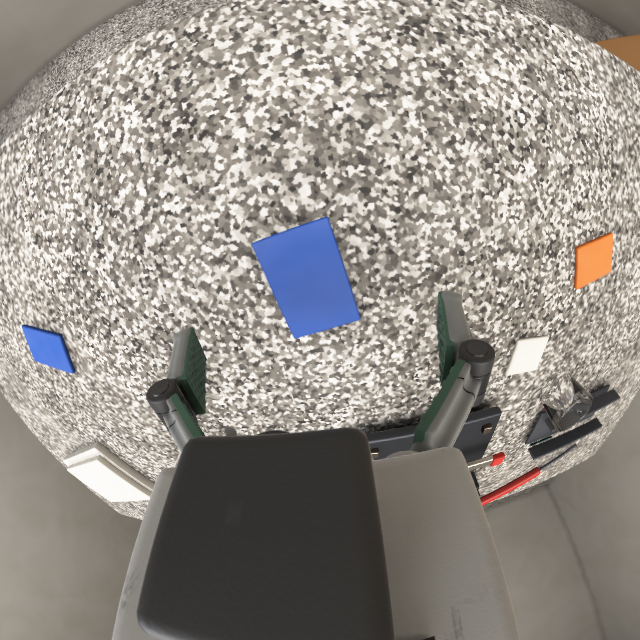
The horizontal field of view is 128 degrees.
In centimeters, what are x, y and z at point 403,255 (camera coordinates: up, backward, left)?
(5.0, -21.2, -6.5)

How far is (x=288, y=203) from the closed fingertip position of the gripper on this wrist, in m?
0.10

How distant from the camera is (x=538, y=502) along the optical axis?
1.87 m

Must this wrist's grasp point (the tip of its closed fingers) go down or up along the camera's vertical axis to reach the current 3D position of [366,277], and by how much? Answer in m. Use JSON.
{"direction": "up", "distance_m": 0.037}

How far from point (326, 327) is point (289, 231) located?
0.281 feet

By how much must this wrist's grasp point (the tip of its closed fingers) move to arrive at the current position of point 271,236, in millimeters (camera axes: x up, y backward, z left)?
(65, -42, 32)

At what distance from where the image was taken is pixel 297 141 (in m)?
0.17

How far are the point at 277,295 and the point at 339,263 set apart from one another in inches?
2.16

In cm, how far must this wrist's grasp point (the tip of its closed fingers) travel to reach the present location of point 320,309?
7.4

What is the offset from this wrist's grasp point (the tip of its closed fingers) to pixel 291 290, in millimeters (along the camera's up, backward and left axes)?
(27, -64, 19)

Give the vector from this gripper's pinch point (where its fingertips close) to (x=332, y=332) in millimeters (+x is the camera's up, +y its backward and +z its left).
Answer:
(-7, -88, -14)

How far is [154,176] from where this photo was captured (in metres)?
0.17

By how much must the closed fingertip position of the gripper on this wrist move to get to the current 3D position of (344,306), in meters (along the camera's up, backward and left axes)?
(0.015, -0.072, -0.023)

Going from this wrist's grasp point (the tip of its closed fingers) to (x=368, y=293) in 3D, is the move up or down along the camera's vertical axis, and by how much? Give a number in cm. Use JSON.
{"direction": "up", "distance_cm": 2.5}

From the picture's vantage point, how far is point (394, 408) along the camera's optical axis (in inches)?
11.73

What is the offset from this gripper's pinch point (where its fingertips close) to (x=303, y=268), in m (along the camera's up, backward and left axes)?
(0.043, -0.055, 0.010)

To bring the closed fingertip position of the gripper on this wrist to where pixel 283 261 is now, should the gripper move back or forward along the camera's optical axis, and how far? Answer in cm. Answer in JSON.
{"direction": "forward", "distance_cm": 5.2}

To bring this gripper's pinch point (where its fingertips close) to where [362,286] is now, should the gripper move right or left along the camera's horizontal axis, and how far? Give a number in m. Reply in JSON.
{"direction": "right", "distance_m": 0.037}

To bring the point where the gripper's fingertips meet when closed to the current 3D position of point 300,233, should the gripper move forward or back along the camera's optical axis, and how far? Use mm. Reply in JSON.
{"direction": "forward", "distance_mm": 41}

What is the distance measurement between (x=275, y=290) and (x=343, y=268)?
0.06 m
